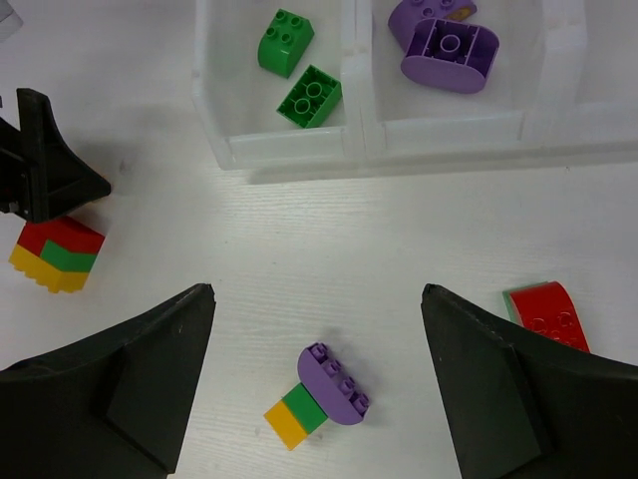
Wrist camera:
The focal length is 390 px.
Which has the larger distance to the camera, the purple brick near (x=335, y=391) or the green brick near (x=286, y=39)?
the green brick
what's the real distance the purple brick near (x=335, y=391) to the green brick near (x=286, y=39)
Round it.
28 cm
